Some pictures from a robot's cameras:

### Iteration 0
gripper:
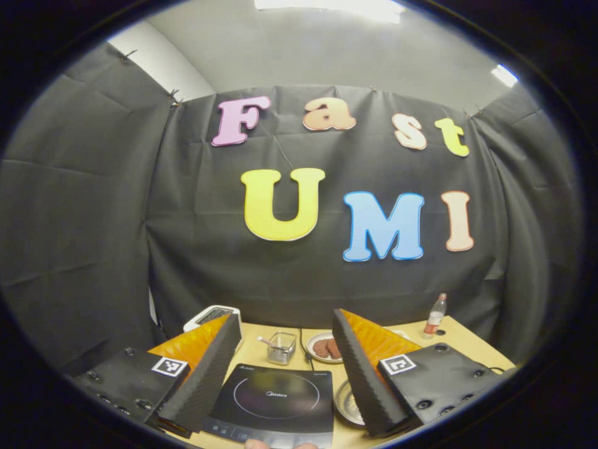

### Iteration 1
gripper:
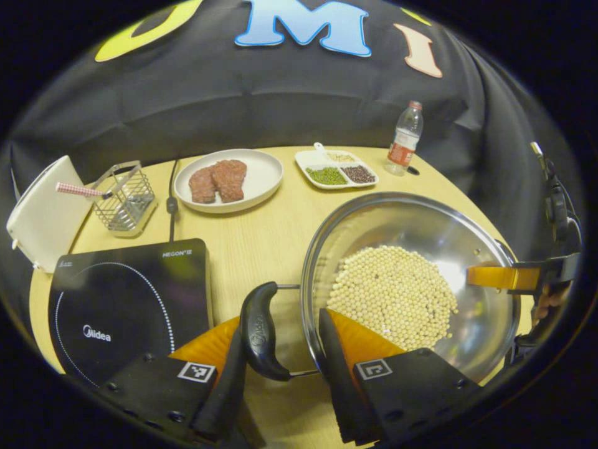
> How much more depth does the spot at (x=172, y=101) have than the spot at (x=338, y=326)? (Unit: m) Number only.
0.205
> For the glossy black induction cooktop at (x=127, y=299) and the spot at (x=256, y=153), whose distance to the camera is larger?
spot at (x=256, y=153)
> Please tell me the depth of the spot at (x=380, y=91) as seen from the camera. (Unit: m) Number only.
0.424
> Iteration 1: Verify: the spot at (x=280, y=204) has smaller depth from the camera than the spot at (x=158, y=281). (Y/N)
N
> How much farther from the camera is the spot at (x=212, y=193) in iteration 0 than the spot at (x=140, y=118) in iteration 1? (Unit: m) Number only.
0.515
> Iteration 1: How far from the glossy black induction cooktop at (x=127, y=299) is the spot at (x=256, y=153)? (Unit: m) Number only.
0.406
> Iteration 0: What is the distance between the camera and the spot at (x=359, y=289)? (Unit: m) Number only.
0.795
